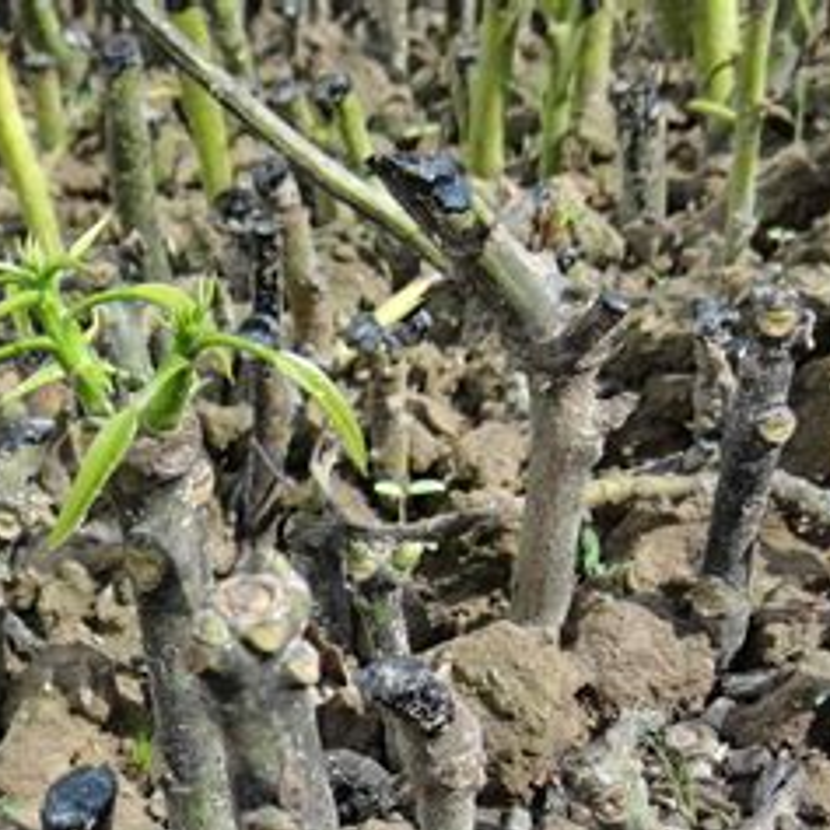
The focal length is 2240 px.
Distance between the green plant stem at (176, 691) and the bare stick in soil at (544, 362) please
9.8 cm
